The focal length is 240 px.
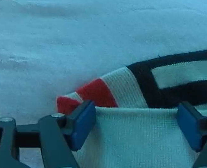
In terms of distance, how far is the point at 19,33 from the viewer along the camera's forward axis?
205 mm

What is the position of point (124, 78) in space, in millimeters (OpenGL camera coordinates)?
(15, 4, -171)

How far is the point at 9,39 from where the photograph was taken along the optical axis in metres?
0.200

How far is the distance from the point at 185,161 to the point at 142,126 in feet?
0.116

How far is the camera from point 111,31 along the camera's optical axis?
21.2cm

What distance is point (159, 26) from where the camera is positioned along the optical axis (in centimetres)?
21.9

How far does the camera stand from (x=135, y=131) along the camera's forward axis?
145 mm

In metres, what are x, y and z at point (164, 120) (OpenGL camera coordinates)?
(0.038, -0.024, -0.146)

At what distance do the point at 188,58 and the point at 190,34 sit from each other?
40mm

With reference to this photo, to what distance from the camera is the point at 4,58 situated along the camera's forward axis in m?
0.188

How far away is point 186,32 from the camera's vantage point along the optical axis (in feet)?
0.709

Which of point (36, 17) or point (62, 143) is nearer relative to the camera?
point (62, 143)

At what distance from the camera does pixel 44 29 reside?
0.209 metres

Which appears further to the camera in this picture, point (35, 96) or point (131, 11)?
point (131, 11)

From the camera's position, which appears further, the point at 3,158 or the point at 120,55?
the point at 120,55

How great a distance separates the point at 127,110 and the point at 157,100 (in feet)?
0.089

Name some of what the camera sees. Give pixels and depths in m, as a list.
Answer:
- small knitted sweater [205,77]: 0.178 m
- floral bedsheet [48,27]: 0.211 m

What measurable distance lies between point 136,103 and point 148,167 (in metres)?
0.047
